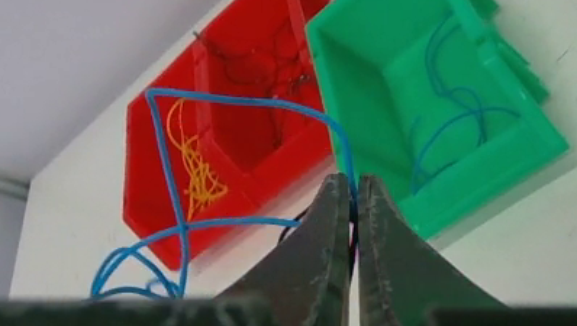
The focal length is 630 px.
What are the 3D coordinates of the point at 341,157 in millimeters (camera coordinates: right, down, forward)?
(33, -5, 392)

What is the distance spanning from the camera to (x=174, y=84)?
634mm

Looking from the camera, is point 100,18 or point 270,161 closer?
point 270,161

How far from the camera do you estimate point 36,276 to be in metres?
0.88

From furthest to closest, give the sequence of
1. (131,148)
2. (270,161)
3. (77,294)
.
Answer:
(77,294) > (131,148) > (270,161)

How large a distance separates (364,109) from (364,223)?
1.096ft

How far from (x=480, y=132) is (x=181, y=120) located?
1.126 ft

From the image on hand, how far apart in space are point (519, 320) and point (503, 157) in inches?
13.29

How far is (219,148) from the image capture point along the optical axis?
51.2 cm

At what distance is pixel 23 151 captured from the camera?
1.01 meters

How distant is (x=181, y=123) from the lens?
65.6 cm

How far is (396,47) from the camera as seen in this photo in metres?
0.48

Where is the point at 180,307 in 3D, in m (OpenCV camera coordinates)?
(-0.006, 0.008, 0.035)

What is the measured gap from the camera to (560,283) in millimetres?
341

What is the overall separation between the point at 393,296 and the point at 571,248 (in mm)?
305

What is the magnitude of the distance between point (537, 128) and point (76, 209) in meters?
0.68

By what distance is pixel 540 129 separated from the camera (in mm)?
332

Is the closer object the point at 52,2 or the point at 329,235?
the point at 329,235

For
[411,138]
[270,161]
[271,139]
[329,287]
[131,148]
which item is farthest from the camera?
[131,148]

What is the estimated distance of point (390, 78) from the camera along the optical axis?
19.39 inches

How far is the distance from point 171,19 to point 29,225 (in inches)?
15.15

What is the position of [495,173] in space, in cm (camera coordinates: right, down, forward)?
(12.1, 0.5, 35.5)

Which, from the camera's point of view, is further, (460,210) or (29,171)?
(29,171)
